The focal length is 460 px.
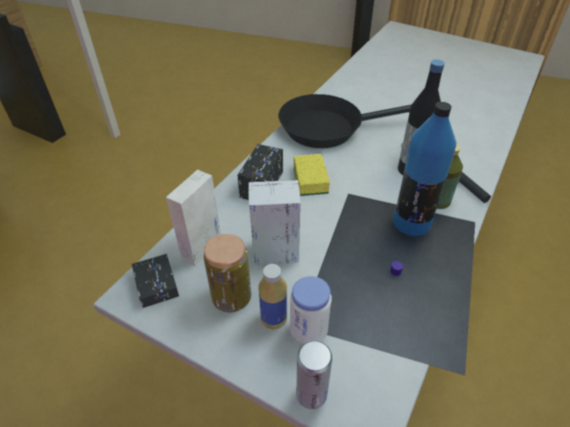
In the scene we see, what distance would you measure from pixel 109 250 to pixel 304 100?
3.791 ft

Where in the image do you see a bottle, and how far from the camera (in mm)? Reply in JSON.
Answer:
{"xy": [273, 298], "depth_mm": 796}

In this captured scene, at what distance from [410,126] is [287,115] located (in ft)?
1.32

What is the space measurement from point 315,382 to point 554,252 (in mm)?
1749

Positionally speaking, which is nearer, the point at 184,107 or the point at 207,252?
the point at 207,252

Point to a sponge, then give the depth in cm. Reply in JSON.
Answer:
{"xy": [311, 174], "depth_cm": 112.7}

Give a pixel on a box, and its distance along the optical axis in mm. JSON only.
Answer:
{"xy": [260, 168], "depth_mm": 1089}

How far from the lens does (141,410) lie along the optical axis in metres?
1.53

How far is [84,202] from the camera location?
224.4 centimetres

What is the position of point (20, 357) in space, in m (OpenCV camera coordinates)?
(-0.939, 0.514, 1.671)

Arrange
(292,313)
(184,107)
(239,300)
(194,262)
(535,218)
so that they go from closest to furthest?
(292,313), (239,300), (194,262), (535,218), (184,107)

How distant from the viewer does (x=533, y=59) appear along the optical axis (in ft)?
5.43

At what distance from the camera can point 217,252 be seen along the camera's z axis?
807mm

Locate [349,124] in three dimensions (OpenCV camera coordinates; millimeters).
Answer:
(191, -261, 1344)

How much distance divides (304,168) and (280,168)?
0.207 ft

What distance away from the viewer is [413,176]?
3.051 ft

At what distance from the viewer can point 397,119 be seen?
1.37 m

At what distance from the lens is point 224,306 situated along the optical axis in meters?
0.87

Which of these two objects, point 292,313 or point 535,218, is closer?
point 292,313

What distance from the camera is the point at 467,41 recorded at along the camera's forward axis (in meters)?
1.76
